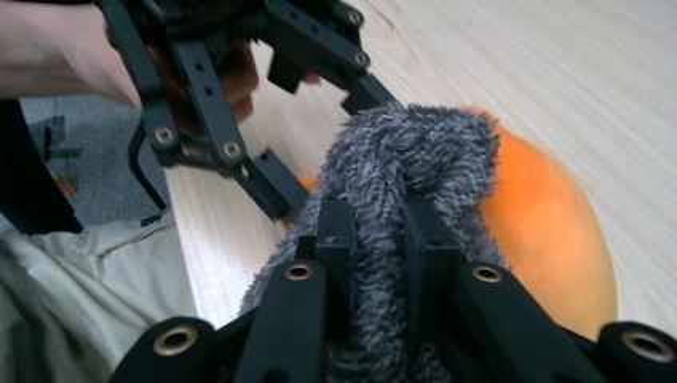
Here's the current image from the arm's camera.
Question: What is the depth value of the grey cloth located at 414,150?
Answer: About 10.4 centimeters.

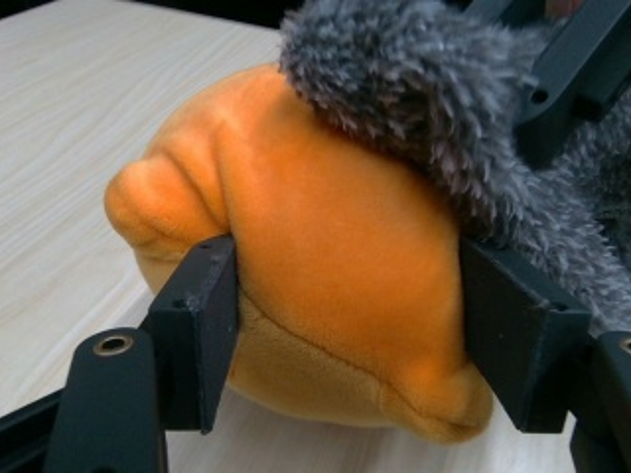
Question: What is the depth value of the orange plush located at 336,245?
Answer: About 8.6 centimeters.

